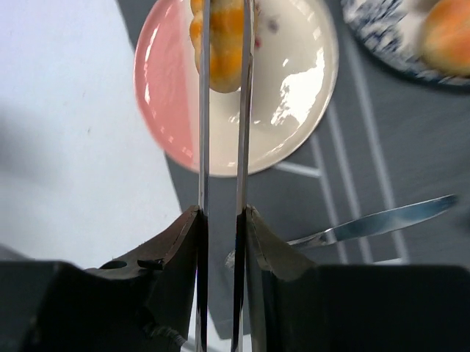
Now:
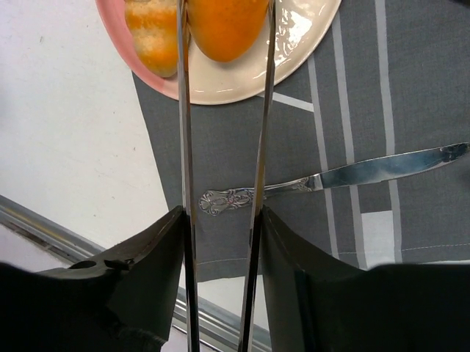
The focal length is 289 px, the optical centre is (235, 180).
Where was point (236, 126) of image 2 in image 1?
[254, 192]
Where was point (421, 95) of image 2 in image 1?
[408, 158]
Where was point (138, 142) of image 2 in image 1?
[169, 210]
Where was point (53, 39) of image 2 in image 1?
[98, 130]
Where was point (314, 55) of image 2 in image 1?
[316, 132]
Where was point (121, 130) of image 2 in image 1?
[154, 200]
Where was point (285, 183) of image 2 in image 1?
[301, 239]
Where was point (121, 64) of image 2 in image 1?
[154, 146]
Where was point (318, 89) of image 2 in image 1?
[322, 158]
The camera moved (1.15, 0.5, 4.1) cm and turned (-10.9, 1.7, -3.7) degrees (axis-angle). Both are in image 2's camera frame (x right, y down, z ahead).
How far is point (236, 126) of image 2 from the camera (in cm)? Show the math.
Same point in image 1: (254, 192)
Lens distortion: small
Corrected for the turn = (254, 192) rotated by (10.9, -1.7, 3.7) degrees = (246, 138)
Disparity in y = 138 - 126 = 12 px
Pixels from centre = 138 - 180 = -42 px
Depth = (focal length · move down - pixels from centre · move ahead) / disparity = (289 · 0.5 - (-42) · 4.1) / 12 = (144.5 - (-172.2)) / 12 = 316.7 / 12 = 26.4 cm
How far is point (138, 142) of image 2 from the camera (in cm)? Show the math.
Same point in image 1: (169, 210)
Lens distortion: small
Corrected for the turn = (169, 210) rotated by (10.9, -1.7, 3.7) degrees = (160, 150)
Disparity in x = 160 - 138 = 22 px
Pixels from centre = 160 - 235 = -75 px
Depth = (focal length · move right - pixels from centre · move ahead) / disparity = (289 · 1.15 - (-75) · 4.1) / 22 = (332.35 - (-307.5)) / 22 = 639.85 / 22 = 29.1 cm
